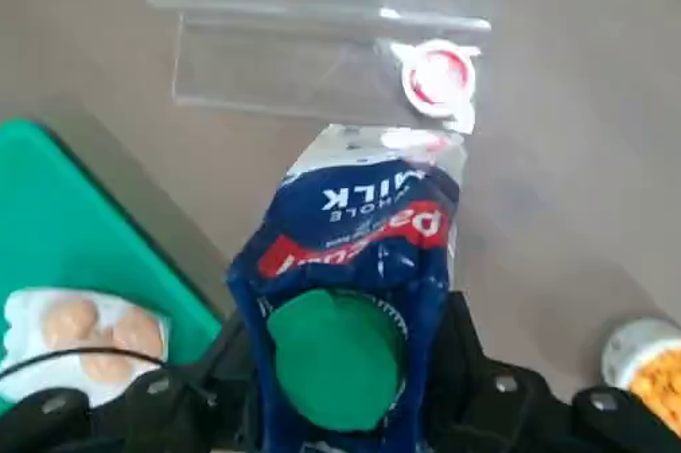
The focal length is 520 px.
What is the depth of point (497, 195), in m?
0.502
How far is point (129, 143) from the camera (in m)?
0.535
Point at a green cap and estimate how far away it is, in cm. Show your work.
Location: (337, 340)
Opposite edges: (275, 360), (400, 360)
Apparent span = 400 - 275 = 125 px
Physical span ≈ 2.4 cm
Distance from the camera = focal length × physical span / apparent span = 520 × 2.4 / 125 = 10.0 cm
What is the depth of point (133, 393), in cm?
9.6
